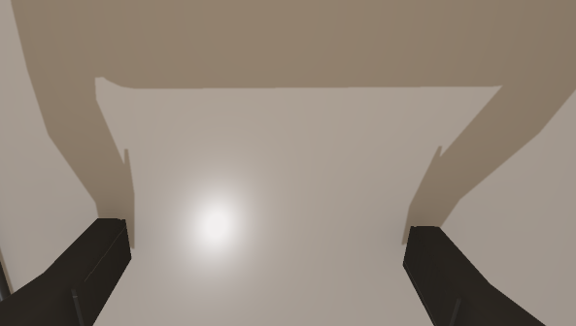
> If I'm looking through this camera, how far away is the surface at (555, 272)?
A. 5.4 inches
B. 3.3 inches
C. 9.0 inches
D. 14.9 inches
A.
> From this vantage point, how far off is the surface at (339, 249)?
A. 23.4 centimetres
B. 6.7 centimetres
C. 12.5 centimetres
C.
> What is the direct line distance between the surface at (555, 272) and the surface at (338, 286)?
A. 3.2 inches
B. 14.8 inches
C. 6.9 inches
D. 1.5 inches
A.
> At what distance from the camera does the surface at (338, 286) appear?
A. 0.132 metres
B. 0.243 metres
A.
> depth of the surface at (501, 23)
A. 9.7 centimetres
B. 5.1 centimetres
A.
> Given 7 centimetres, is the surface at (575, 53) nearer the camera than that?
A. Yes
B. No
B.
